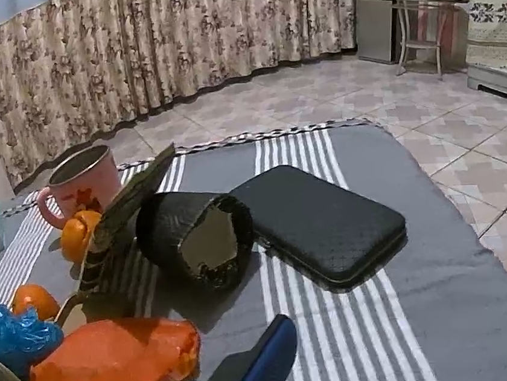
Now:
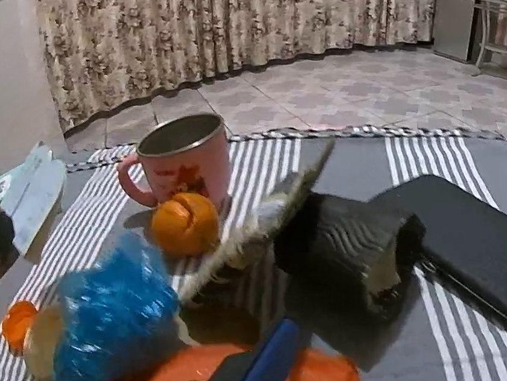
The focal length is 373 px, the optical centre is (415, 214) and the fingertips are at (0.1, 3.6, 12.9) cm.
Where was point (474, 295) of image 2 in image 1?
[301, 262]
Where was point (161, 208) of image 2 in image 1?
[65, 226]
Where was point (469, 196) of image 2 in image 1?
[313, 178]
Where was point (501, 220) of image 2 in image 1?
[337, 193]
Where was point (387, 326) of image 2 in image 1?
[225, 295]
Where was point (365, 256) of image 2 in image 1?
[181, 232]
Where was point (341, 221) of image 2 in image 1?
[170, 209]
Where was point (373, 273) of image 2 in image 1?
[186, 246]
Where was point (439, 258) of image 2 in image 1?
[271, 233]
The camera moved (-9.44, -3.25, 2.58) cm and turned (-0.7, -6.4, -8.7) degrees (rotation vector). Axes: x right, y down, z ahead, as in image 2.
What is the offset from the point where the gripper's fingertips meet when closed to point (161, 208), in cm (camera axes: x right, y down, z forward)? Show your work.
In image 1: (65, 226)
Lens distortion: too large to triangulate
Estimated depth ≈ 22.1 cm
Right of the camera ≈ -18.2 cm
Down from the camera ≈ -0.5 cm
Offset = (right, down, depth) - fingertips = (-18.2, -0.5, 22.1) - (0.1, 3.6, 12.9) = (-18.3, -4.1, 9.2) cm
Between the fingers? no
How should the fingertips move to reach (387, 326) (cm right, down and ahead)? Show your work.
In image 1: (225, 295)
Lens distortion: too large to triangulate
Estimated depth ≈ 21.9 cm
Right of the camera ≈ -1.7 cm
Down from the camera ≈ 6.8 cm
Offset = (right, down, depth) - fingertips = (-1.7, 6.8, 21.9) - (0.1, 3.6, 12.9) = (-1.8, 3.2, 9.0) cm
Between the fingers? no
